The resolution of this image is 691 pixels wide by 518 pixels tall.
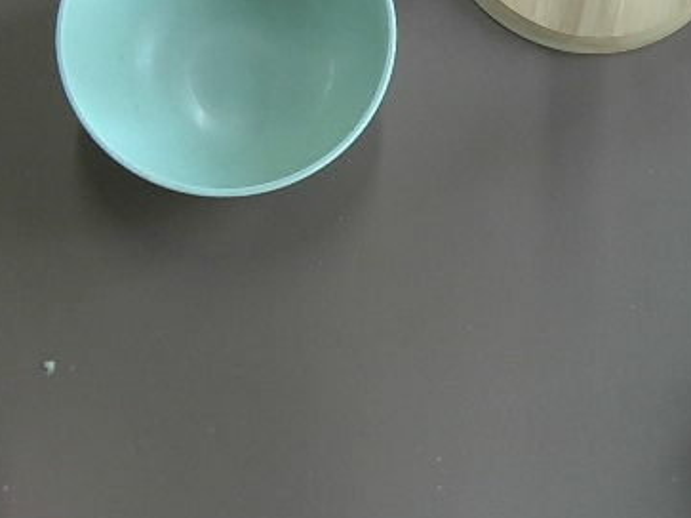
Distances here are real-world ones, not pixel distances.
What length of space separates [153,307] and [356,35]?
0.150 m

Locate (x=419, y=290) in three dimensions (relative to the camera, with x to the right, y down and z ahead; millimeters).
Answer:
(34, 14, 401)

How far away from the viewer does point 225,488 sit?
15.69 inches

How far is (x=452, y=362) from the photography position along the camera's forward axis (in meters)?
0.398

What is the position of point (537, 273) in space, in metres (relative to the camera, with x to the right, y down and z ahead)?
(0.088, 0.007, 0.400)

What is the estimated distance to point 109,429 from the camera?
40.2 centimetres

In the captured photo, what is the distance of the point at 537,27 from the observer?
39.8cm

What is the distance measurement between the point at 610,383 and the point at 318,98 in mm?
184

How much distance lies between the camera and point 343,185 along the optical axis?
0.406 metres

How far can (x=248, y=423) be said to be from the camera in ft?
1.312

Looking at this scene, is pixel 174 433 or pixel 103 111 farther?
pixel 174 433

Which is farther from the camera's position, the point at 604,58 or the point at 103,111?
the point at 604,58

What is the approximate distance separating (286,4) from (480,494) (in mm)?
234

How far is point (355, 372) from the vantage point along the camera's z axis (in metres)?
0.400

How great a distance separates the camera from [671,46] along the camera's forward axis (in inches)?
15.93

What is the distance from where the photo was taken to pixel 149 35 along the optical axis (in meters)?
0.390

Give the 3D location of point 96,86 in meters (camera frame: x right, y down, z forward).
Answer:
(-0.101, -0.070, 0.367)

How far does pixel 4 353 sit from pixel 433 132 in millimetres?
212

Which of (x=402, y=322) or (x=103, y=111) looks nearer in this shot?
(x=103, y=111)

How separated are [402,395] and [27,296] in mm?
170

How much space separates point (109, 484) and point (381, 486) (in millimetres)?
116
